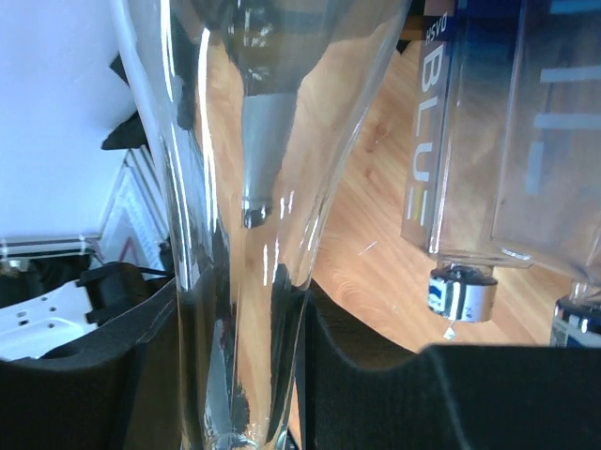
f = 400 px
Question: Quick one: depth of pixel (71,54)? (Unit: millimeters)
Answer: 518 millimeters.

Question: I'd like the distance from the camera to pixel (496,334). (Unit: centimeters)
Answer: 29.3 centimeters.

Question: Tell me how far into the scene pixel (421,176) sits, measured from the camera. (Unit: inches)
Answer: 8.9 inches.

